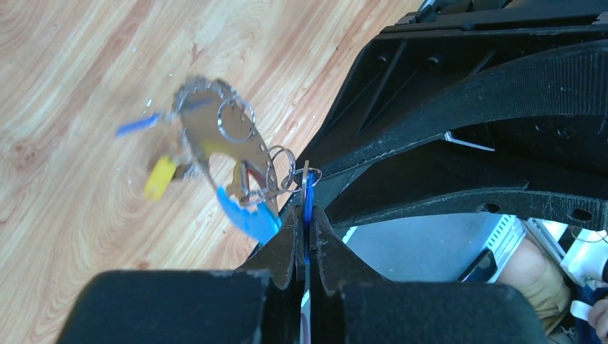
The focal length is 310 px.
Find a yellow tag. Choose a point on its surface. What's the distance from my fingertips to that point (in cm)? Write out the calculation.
Where the fingertips would meet: pixel (306, 211), depth ≈ 14.9 cm
Yellow tag: pixel (160, 177), depth ≈ 32.0 cm
Ahead = object depth - fingertip depth = 32.0 - 14.9 = 17.1 cm
Right of the fingertips ≈ -15.4 cm
Down from the fingertips ≈ -1.5 cm
Straight-line distance = sqrt(ahead^2 + right^2 + down^2) = sqrt(17.1^2 + (-15.4)^2 + (-1.5)^2) = 23.1 cm
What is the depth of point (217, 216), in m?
0.402
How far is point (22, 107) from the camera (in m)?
0.292
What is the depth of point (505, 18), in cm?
11.4
